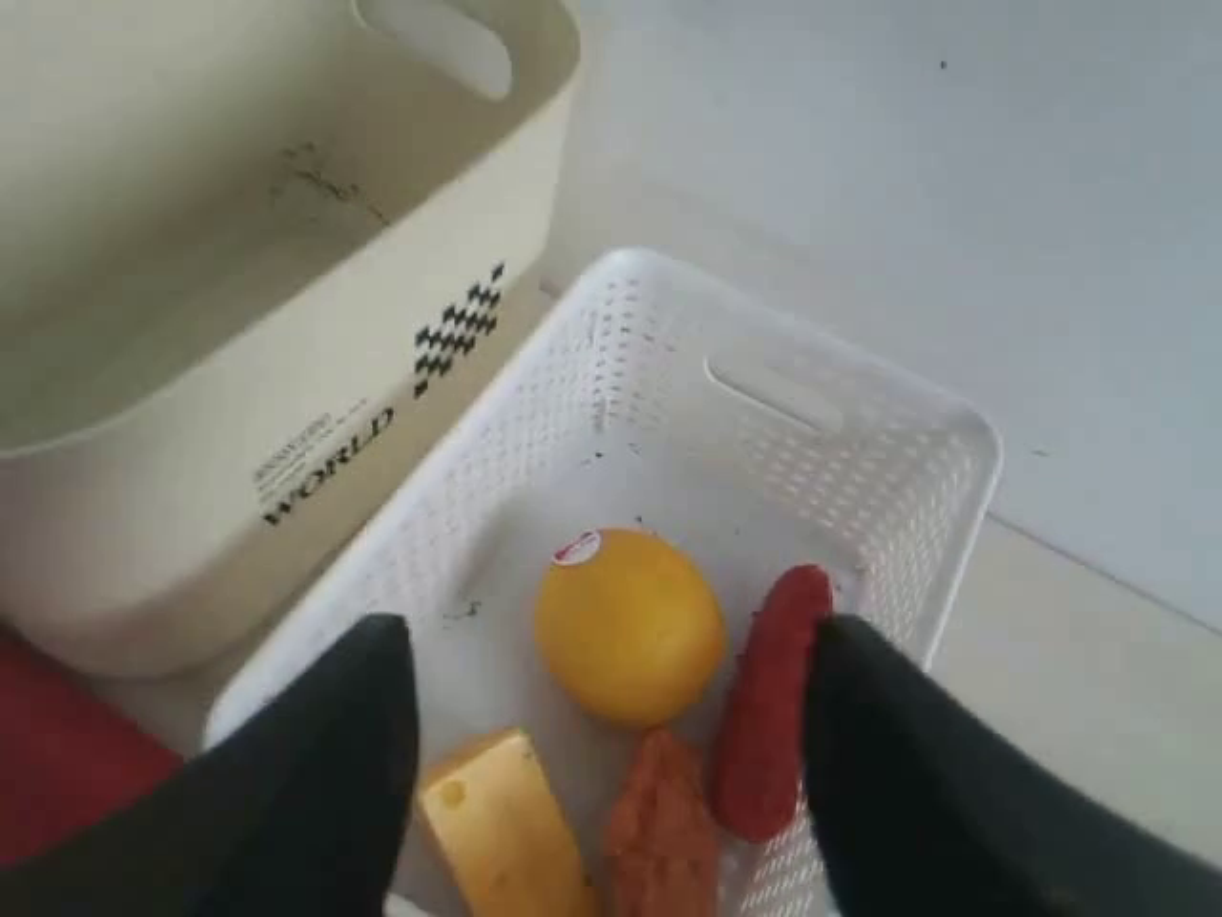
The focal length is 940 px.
Question: Measure how far the white perforated basket at (860, 440) and the red sausage at (770, 698) are from each other. (in millimeters)
Answer: about 96 millimetres

Question: the lemon, width
(in millimeters)
Answer: about 56 millimetres

Question: depth of the lemon
(in millimeters)
Answer: about 277 millimetres

Question: What distance is the cream bin from the camera at in millimeters?
Answer: about 402 millimetres

